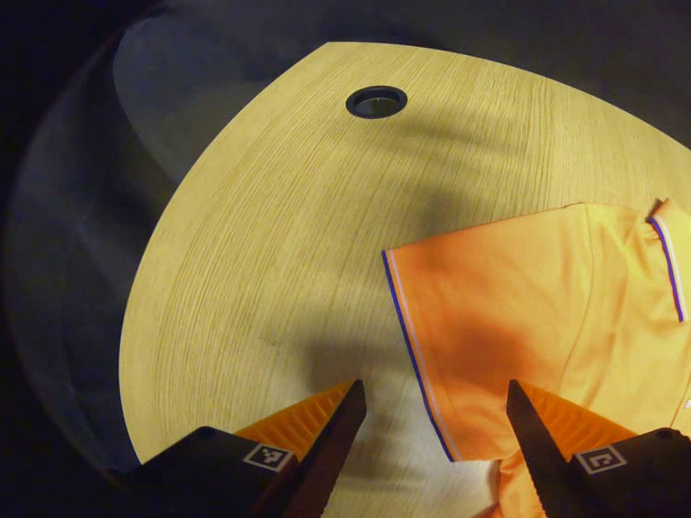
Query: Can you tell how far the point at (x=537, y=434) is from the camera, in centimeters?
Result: 7.7 centimeters
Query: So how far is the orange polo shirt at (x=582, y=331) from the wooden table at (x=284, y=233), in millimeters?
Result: 206 millimeters
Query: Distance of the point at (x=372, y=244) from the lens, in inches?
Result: 6.9 inches
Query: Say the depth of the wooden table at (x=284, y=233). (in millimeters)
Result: 192 millimeters
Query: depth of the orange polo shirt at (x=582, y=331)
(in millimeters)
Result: 126 millimeters
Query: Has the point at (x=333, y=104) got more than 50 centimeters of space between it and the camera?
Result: nope
